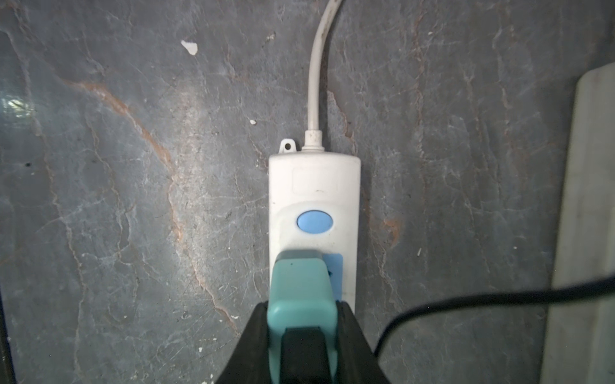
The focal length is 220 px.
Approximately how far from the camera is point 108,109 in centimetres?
13.6

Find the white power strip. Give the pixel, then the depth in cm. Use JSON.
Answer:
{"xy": [315, 186], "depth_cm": 11.7}

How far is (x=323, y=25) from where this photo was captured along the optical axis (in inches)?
5.28

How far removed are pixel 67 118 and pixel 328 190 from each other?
0.168 metres

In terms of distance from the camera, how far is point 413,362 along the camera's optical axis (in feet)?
0.541

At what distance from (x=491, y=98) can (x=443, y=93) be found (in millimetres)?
33

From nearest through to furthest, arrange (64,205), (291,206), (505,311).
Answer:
(291,206)
(64,205)
(505,311)

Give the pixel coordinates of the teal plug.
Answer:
(301, 283)

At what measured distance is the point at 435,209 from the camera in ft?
0.497

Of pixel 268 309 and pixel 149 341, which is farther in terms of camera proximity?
pixel 149 341

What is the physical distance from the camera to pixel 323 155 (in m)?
0.116

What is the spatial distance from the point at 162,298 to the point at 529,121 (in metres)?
0.279

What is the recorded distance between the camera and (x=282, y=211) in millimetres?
118

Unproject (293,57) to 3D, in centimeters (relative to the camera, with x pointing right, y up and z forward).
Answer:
(-0.4, 7.9, 13.6)

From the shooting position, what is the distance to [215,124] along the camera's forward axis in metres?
0.139

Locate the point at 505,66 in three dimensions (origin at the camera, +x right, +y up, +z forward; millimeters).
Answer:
(135, 77, 142)

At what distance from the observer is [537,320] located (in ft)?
0.540

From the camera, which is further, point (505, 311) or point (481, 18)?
point (505, 311)

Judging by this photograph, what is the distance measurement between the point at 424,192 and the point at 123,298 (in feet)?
0.727
